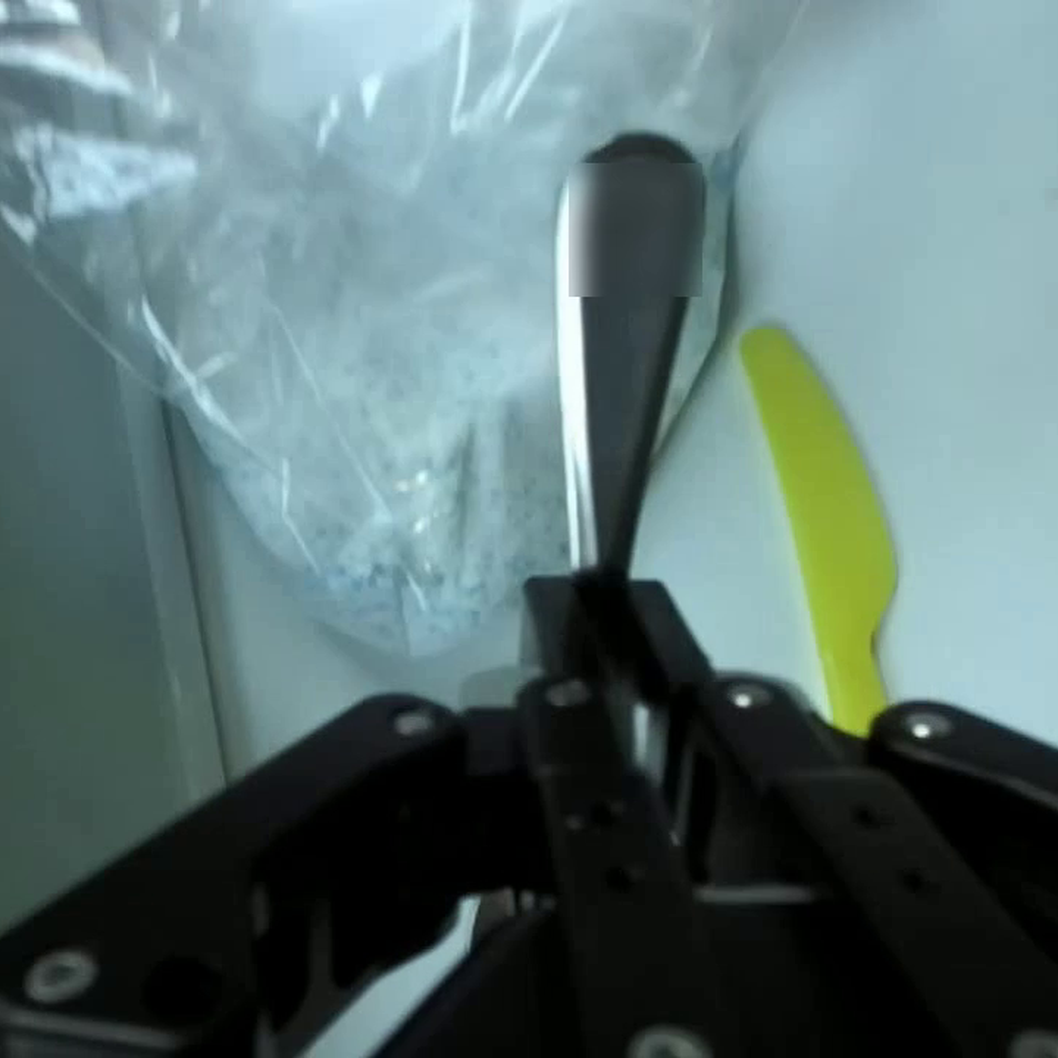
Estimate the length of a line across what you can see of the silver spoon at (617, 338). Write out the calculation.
Real span ≈ 6.8 cm
Edges: (588, 570), (643, 134)
Span in the image = √((643 - 588)² + (570 - 134)²) = 439 px
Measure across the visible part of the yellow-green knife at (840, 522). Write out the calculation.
Real span ≈ 2.3 cm
Edges: (790, 535), (884, 511)
Span in the image = √((884 - 790)² + (535 - 511)²) = 97 px
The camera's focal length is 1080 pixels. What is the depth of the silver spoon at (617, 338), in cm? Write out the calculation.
Distance = focal length × real span / span in the image = 1080 × 6.8 / 439 = 16.7 cm
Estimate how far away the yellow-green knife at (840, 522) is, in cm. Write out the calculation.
Distance = focal length × real span / span in the image = 1080 × 2.3 / 97 = 25.6 cm
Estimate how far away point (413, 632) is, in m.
0.267
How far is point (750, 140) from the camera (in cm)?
27.2
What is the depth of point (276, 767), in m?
0.112
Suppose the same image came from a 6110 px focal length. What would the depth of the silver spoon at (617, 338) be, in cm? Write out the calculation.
Distance = focal length × real span / span in the image = 6110 × 6.8 / 439 = 94.6 cm
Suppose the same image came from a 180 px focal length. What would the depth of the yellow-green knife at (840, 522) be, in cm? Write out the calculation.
Distance = focal length × real span / span in the image = 180 × 2.3 / 97 = 4.3 cm
